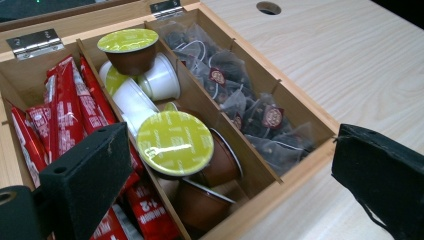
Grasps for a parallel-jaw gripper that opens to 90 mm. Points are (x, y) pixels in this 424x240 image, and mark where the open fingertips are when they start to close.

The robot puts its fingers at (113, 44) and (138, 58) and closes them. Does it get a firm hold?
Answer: No

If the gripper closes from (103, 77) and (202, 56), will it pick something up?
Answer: No

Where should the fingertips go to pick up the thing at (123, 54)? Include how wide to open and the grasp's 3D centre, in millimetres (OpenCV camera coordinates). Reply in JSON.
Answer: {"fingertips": [[87, 54], [170, 42]], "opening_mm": 77, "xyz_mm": [-78, -69, 206]}

